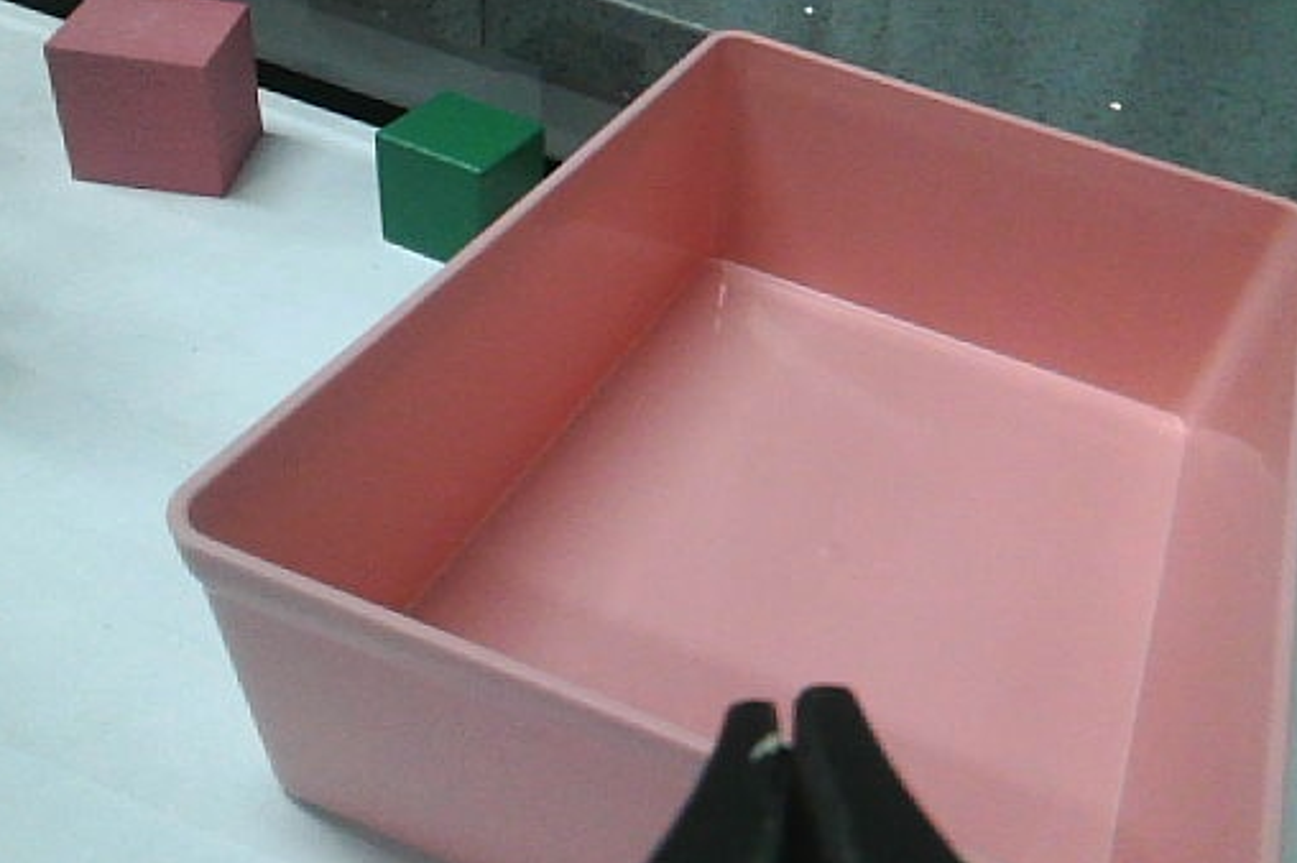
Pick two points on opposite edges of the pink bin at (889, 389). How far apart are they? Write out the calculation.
Real size ≈ 24.6 cm
Opposite edges: (282, 406), (1293, 596)
Size in the image = sqrt((1293 - 282)^2 + (596 - 406)^2) = 1029 px
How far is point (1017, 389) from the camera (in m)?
0.51
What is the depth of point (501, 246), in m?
0.36
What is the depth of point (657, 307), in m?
0.50
